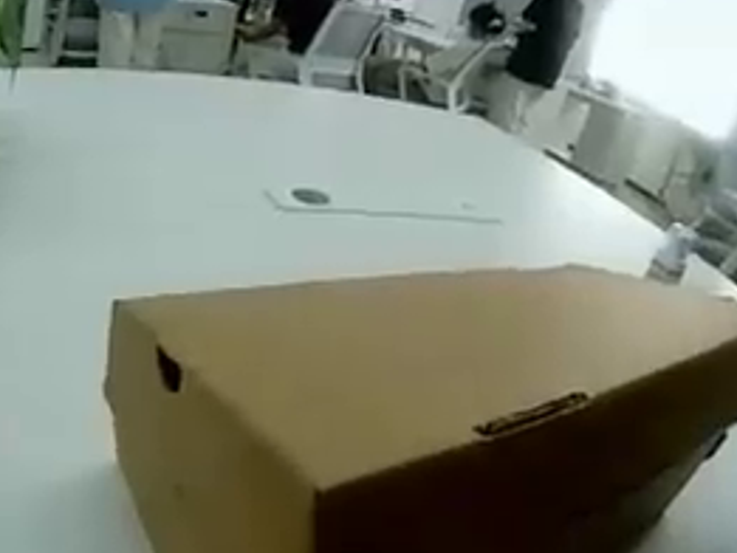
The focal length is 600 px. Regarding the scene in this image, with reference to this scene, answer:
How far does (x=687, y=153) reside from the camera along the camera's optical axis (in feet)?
13.677

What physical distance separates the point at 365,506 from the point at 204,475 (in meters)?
0.056

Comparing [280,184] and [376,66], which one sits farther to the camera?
[376,66]

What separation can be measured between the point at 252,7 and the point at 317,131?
288.4 cm

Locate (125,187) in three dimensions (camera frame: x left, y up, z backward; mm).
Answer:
(230, 88, -531)

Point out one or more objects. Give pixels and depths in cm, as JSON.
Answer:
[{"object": "shoe box", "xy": [422, 424], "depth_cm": 11.5}]

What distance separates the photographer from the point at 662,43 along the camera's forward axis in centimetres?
425.1

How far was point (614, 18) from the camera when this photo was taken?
4.536 meters

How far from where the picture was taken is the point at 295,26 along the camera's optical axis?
8.727 ft

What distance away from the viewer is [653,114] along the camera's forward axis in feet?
14.334

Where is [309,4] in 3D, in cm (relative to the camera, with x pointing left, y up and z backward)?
(27.5, 129.8, -260.9)

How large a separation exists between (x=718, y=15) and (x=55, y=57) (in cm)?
462.1

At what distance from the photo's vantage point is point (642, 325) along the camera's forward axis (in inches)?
7.77

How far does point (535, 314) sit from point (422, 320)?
0.140 feet

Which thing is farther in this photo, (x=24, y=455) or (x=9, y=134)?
(x=9, y=134)

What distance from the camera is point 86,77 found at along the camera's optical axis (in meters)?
0.875

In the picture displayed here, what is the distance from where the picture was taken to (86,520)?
0.736 ft

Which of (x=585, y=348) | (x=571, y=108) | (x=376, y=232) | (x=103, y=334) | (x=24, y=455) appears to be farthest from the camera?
(x=571, y=108)
